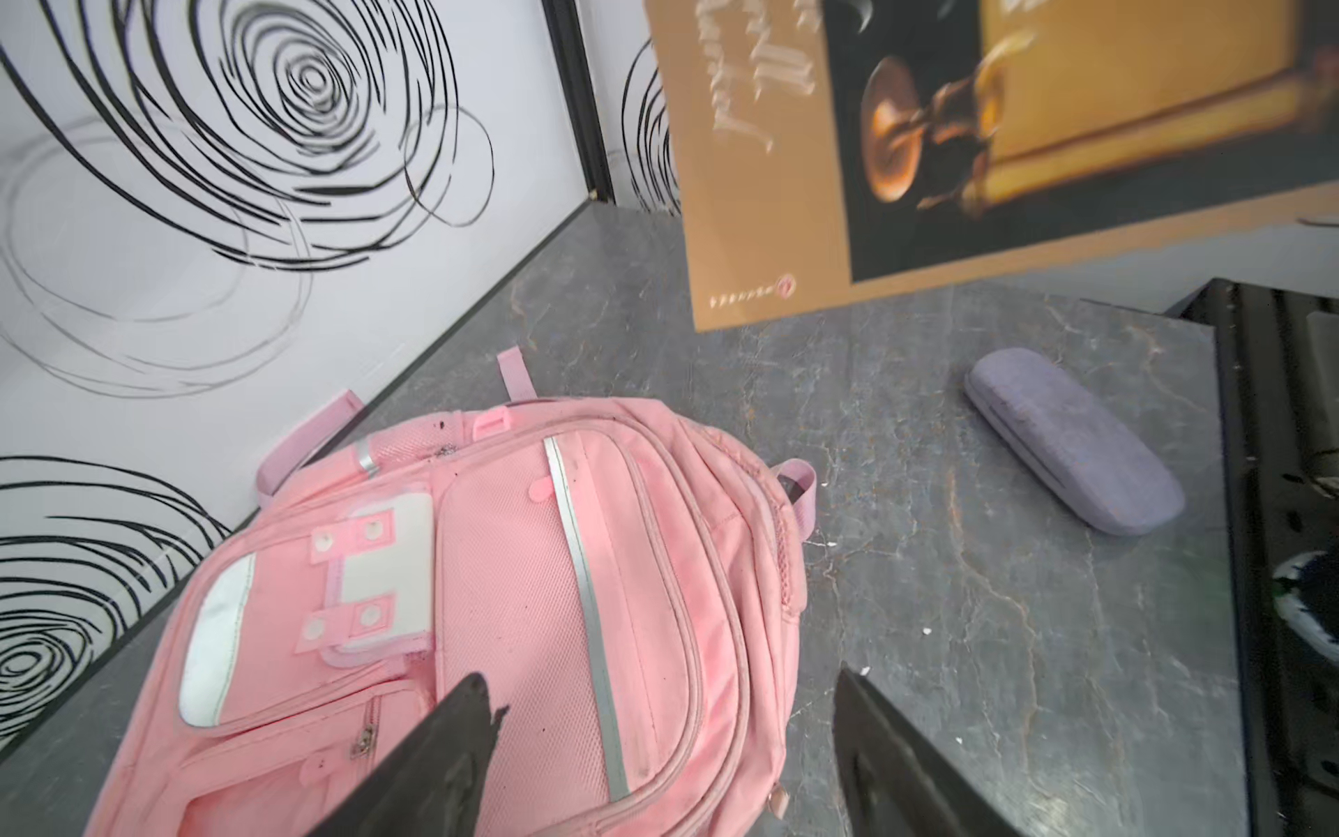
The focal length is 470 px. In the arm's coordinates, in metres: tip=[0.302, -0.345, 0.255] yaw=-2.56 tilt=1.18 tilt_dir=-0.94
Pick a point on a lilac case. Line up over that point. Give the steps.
Lilac case: at (1076, 446)
Spot straight below the gripper: (709, 788)
Error right in the picture ≈ 0.273 m
Error up in the picture ≈ 0.179 m
Picture right, in the arm's axes = (cos(yaw), sin(yaw)) = (cos(-2.56), sin(-2.56)) = (-0.836, -0.549)
Picture up, in the arm's axes = (-sin(yaw), cos(yaw)) = (0.549, -0.836)
Move = error right × picture right + error up × picture up = 0.273 × (-0.836, -0.549) + 0.179 × (0.549, -0.836) = (-0.130, -0.300) m
Goal = tip + move = (0.302, -0.345) + (-0.130, -0.300) = (0.172, -0.645) m
Distance to move = √((-0.130)² + (-0.300)²) = 0.327 m
Lined up to begin with (within 0.02 m)? 0.327 ≥ 0.02, so no
